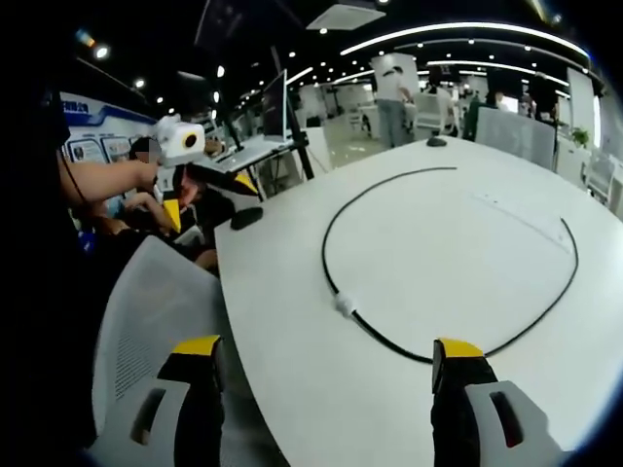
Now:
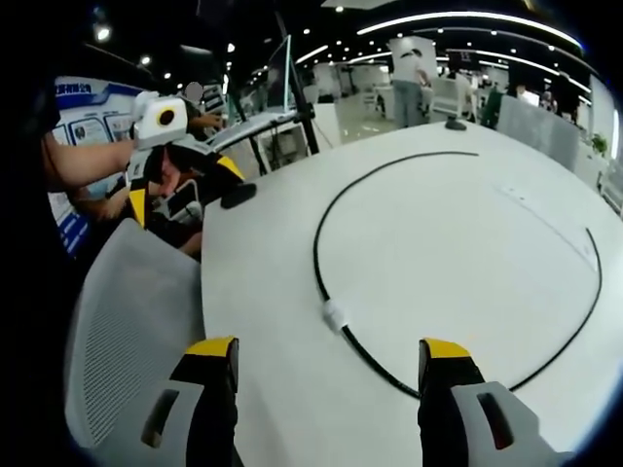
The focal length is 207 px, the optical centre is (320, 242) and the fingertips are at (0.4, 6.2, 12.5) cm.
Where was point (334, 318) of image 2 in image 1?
[345, 306]
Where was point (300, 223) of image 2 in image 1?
[305, 239]
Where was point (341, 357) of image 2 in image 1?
[353, 337]
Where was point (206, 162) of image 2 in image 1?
[224, 180]
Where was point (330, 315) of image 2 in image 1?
[342, 304]
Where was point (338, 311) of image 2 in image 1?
[348, 300]
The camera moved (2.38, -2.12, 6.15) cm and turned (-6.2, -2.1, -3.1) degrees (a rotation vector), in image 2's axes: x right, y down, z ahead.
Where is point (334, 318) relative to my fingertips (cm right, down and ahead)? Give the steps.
Same point in image 1: (345, 306)
Lens distortion: small
With the camera's turn undone = (345, 306) rotated by (6.2, 2.1, 3.1) degrees = (349, 284)
Shift in y = 284 - 318 = -34 px
Pixels from centre = 284 - 242 = 42 px
Depth = (focal length * move down - pixels from centre * move ahead) / shift = (207 * (-2.12) - 42 * 6.15) / (-34) = (-438.84 - 258.3) / (-34) = -697.14 / (-34) = 20.5 cm
Right of the camera ≈ 1.4 cm
Down from the camera ≈ 8.0 cm
From the fingertips = (right, down, depth) - fingertips = (1.4, 8.0, 20.5) - (0.4, 6.2, 12.5) = (1.0, 1.8, 8.0) cm
Between the fingers? no
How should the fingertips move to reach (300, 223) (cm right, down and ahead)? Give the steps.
Same point in image 1: (305, 239)
Lens distortion: too large to triangulate
Depth ≈ 34.9 cm
Right of the camera = (x - centre x) * depth / focal length = (300 - 320) * 34.9 / 207 = -3.4 cm
Down from the camera = (y - centre y) * depth / focal length = (223 - 242) * 34.9 / 207 = -3.2 cm
From the fingertips = (right, down, depth) - fingertips = (-3.4, -3.2, 34.9) - (0.4, 6.2, 12.5) = (-3.8, -9.4, 22.4) cm
Between the fingers? no
